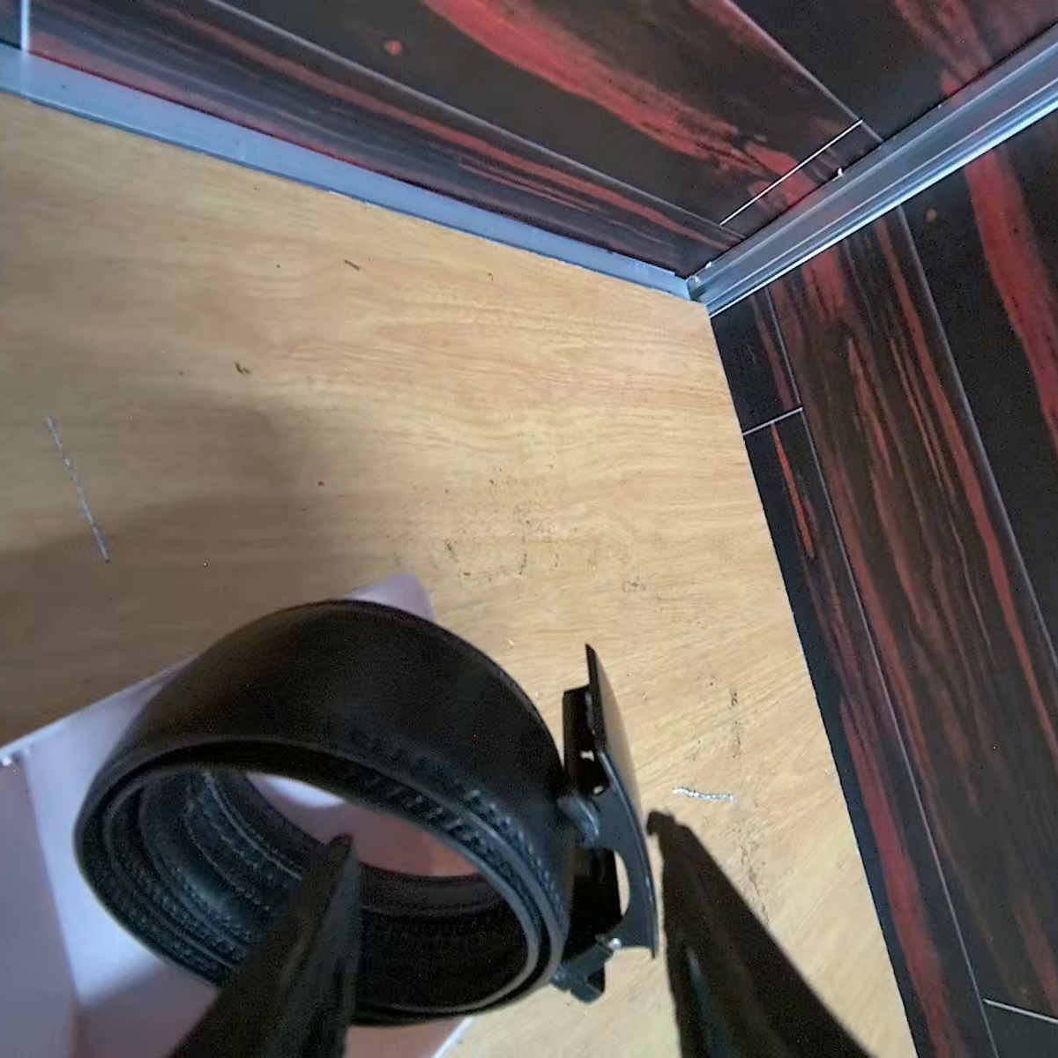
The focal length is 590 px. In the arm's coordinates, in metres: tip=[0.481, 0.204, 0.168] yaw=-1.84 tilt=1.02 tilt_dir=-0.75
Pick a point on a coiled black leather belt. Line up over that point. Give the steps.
Coiled black leather belt: pixel (341, 696)
Going straight down, the gripper lands at: (440, 855)
Gap right in the picture: about -0.018 m
Gap up in the picture: about 0.025 m
Picture right, in the arm's axes = (cos(yaw), sin(yaw)) = (cos(-1.84), sin(-1.84)) = (-0.266, -0.964)
Picture up, in the arm's axes = (-sin(yaw), cos(yaw)) = (0.964, -0.266)
Move = gap right * picture right + gap up * picture up = -0.018 * (-0.266, -0.964) + 0.025 * (0.964, -0.266) = (0.029, 0.011) m
Goal = tip + move = (0.481, 0.204) + (0.029, 0.011) = (0.510, 0.215) m
Length of the move = sqrt(0.029^2 + 0.011^2) = 0.031 m
Lined up before the move (within 0.02 m)? 0.031 >= 0.02, so no
